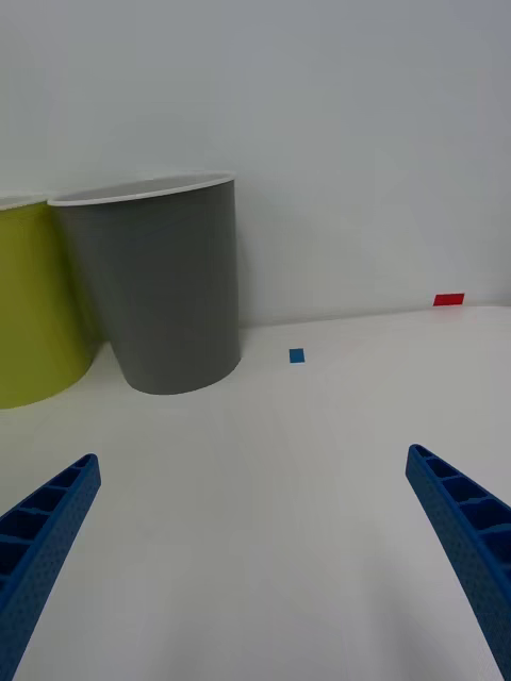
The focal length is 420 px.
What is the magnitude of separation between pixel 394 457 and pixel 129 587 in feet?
0.772

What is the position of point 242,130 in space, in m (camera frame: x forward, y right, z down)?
(0.534, -0.011, -0.274)

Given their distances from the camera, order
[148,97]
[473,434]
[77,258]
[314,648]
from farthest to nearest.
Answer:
[148,97] → [77,258] → [473,434] → [314,648]

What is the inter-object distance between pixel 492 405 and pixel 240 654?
1.014 feet

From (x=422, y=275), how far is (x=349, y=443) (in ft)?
1.051

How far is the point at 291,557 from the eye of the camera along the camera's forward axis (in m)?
0.295

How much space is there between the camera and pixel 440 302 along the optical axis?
614 millimetres

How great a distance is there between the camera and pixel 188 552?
0.316 meters

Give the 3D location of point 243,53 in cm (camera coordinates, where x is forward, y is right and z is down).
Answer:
(49.0, -0.9, -34.4)

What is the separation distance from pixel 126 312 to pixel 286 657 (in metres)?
0.357

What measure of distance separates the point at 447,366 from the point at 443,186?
0.774 ft

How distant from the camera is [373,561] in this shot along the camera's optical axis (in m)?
0.277

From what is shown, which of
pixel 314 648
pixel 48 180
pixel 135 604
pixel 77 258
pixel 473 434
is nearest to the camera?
pixel 314 648

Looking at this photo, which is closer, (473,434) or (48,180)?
(473,434)

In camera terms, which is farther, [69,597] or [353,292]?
[353,292]

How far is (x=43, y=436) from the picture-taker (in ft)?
1.605

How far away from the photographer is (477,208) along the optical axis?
53.8 cm

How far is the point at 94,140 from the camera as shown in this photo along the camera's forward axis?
566 millimetres

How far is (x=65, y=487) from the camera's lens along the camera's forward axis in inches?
5.86

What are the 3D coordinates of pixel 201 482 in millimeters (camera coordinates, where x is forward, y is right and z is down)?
(381, -45, 126)

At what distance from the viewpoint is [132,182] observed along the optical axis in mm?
578

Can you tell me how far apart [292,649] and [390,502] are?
126 mm

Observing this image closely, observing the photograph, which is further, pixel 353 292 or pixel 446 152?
pixel 353 292
